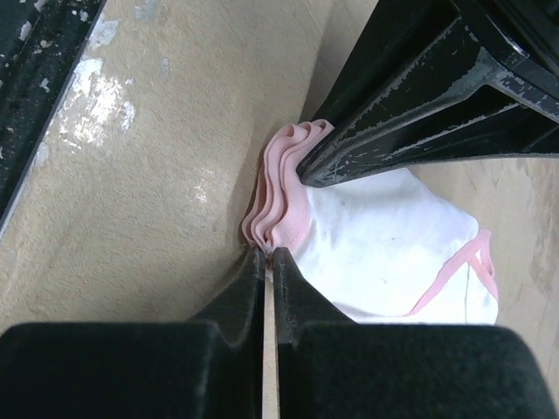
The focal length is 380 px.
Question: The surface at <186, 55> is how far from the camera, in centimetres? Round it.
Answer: 13

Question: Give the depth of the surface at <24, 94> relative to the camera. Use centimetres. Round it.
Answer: 10

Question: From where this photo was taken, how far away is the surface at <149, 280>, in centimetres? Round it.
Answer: 13

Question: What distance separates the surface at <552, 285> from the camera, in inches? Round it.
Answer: 16

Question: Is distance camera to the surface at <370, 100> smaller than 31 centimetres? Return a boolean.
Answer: True

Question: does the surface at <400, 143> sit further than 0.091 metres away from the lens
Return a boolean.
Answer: True

